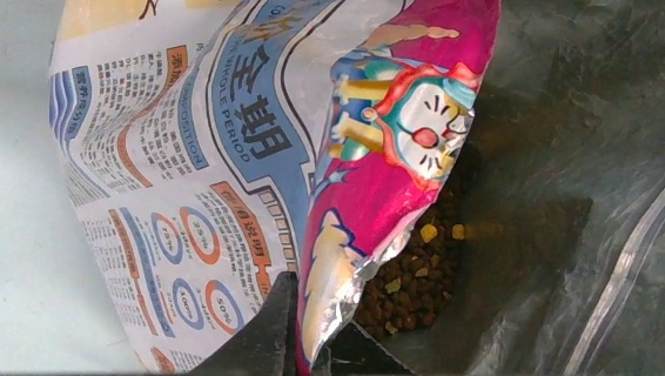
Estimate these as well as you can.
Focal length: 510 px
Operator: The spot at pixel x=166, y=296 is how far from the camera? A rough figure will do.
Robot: 214 millimetres
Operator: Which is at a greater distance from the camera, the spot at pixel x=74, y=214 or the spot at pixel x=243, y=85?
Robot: the spot at pixel x=74, y=214
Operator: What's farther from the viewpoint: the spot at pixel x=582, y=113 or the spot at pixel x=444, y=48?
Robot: the spot at pixel x=582, y=113
